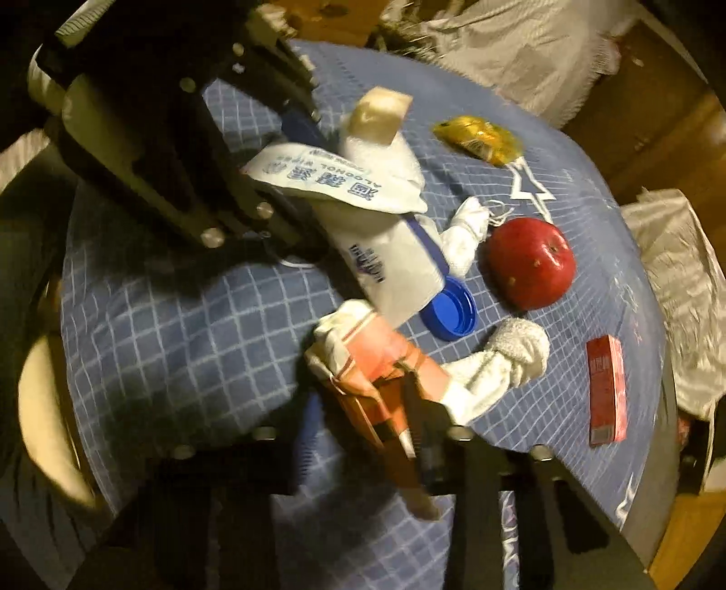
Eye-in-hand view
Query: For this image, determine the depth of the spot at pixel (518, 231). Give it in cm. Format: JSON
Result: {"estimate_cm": 19.3}
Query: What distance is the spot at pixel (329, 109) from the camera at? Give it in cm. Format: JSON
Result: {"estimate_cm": 21.7}
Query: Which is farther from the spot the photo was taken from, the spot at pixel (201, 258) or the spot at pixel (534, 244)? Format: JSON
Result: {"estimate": "spot at pixel (534, 244)"}
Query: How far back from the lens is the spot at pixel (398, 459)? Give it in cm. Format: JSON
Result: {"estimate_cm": 10.9}
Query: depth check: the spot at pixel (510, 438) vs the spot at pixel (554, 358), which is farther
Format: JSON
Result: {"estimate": "spot at pixel (554, 358)"}
